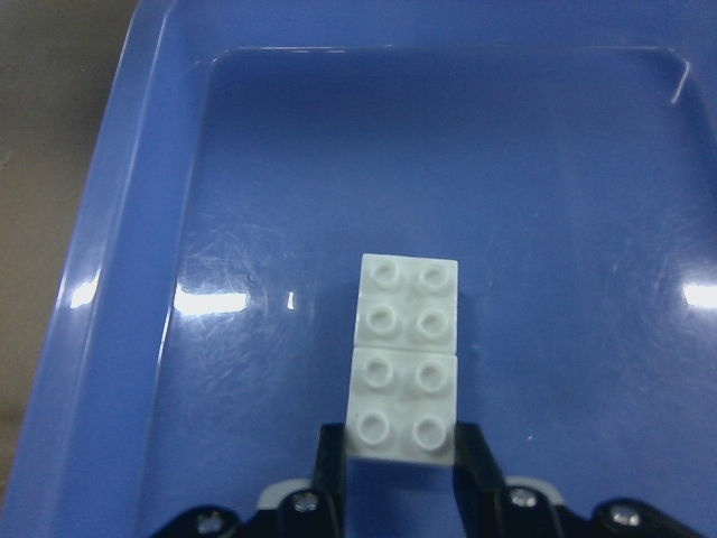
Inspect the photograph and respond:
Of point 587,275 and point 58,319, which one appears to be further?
point 587,275

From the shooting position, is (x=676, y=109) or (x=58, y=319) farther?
(x=676, y=109)

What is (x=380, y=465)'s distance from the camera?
165 millimetres

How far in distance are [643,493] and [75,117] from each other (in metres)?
0.264

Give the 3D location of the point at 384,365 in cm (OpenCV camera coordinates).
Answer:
(0.6, 3.1, 15.8)

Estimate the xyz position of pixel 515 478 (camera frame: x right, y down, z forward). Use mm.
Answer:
(46, 65, 158)

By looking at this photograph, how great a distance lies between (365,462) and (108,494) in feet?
0.256

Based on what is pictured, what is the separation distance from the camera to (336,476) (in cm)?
12.7

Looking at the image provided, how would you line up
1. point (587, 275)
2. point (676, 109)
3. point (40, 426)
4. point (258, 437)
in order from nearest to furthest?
point (40, 426)
point (258, 437)
point (587, 275)
point (676, 109)

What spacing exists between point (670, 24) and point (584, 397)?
0.570ft

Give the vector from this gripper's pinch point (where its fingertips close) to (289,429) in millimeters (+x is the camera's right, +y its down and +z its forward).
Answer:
(-36, -6, 10)

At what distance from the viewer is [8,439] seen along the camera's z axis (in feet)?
0.562

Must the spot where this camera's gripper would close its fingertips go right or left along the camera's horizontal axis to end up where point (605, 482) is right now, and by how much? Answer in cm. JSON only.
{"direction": "right", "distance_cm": 6.4}

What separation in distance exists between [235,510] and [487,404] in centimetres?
8.7

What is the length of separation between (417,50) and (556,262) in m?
0.118

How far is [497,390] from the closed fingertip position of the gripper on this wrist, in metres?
0.041

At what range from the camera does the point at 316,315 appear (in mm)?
186

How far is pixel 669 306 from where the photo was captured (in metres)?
0.185

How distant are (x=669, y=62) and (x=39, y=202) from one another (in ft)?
0.921

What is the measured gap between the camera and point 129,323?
0.171 meters

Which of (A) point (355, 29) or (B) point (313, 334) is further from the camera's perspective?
(A) point (355, 29)

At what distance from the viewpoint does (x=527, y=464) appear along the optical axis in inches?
6.45

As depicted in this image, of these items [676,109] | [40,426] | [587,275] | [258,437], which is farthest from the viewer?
[676,109]

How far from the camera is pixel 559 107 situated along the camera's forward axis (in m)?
0.225

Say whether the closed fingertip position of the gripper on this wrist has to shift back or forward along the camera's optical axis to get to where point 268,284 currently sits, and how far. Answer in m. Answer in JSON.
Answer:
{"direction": "forward", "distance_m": 0.032}

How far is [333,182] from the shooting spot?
8.28 inches

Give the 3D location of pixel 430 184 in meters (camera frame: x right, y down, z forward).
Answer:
(0.026, -0.033, 0.209)
